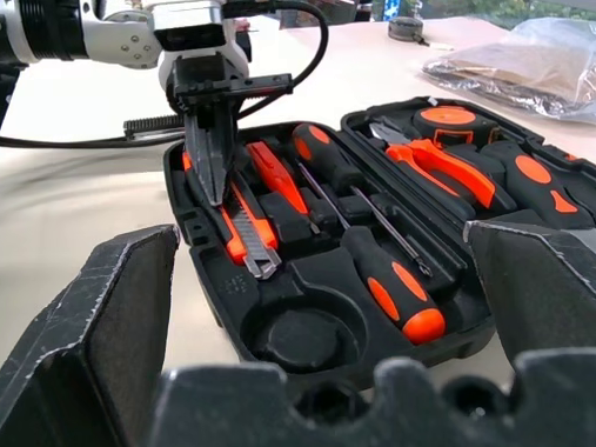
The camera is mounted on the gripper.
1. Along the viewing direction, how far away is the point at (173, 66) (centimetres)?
30.1 cm.
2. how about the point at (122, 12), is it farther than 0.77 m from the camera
No.
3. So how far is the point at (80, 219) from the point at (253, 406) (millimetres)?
310 mm.
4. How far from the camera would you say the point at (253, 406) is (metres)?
0.045 m.
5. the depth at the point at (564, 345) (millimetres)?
70 mm.
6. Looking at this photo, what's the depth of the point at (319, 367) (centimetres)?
20.4 cm.
